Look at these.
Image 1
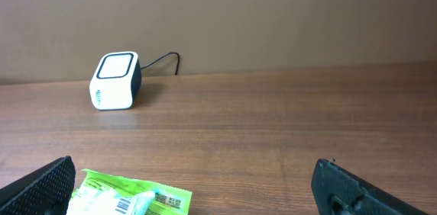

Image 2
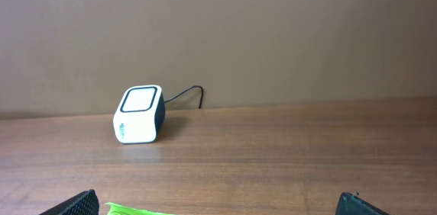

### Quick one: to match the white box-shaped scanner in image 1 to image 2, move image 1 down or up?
Down

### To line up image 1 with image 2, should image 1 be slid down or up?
Down

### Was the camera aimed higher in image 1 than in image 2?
No

